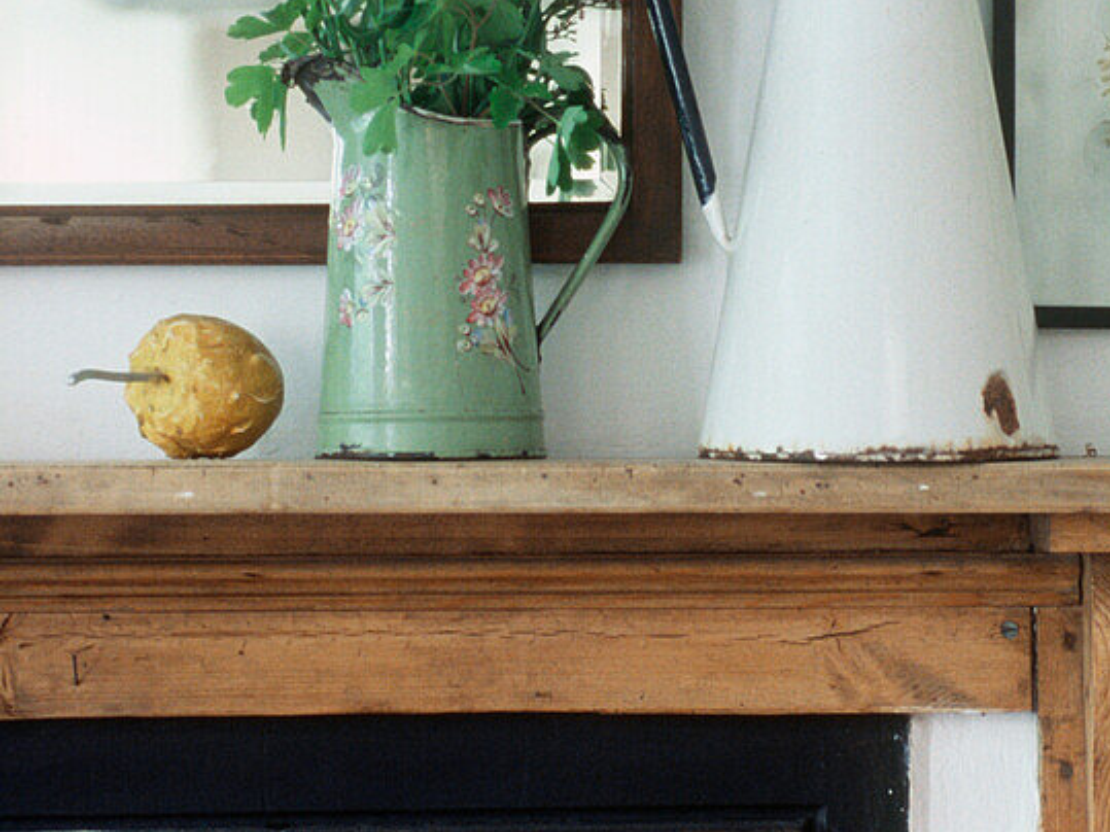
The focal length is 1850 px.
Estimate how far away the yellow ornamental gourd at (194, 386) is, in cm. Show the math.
Edge pixels: (124, 386), (283, 386)
Real span ≈ 10.2 cm
Span in the image = 283 − 124 = 159 px
Depth = focal length × real span / span in the image = 1850 × 10.2 / 159 = 118.7 cm
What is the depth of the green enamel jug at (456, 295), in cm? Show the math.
Edge pixels: (474, 121), (474, 461)
Real span ≈ 21.9 cm
Span in the image = 461 − 121 = 340 px
Depth = focal length × real span / span in the image = 1850 × 21.9 / 340 = 119.2 cm
